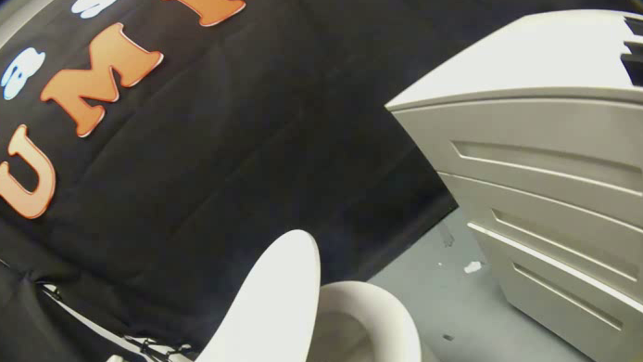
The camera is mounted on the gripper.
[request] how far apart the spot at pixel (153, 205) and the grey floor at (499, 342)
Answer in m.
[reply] 1.162 m
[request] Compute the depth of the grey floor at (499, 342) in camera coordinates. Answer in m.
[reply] 0.448 m
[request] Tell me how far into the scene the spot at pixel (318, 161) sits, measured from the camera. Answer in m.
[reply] 1.107 m
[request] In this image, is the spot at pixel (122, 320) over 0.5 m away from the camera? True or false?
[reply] true
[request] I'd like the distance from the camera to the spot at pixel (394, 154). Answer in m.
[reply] 1.177 m
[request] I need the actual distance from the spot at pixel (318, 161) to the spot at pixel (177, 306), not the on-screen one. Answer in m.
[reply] 0.950 m
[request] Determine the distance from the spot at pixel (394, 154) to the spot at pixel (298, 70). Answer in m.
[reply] 0.526 m
